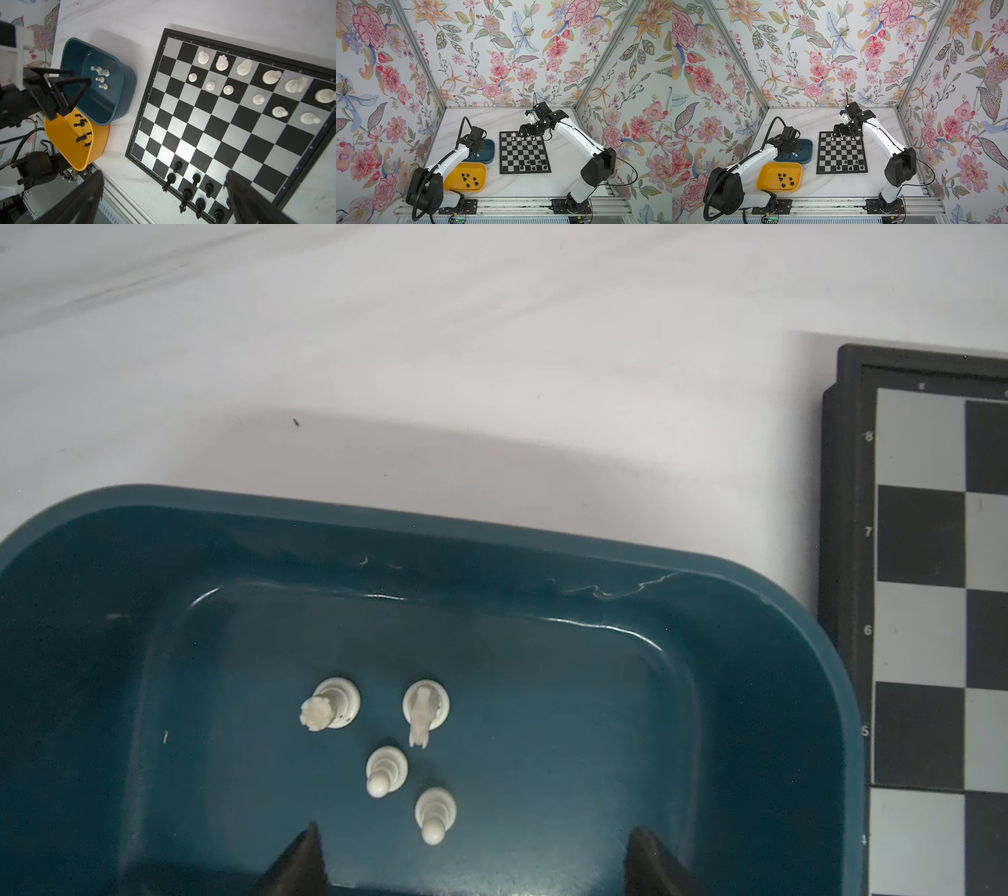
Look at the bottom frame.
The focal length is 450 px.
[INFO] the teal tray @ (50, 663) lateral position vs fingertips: left: 13 cm
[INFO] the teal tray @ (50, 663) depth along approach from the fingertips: 6 cm
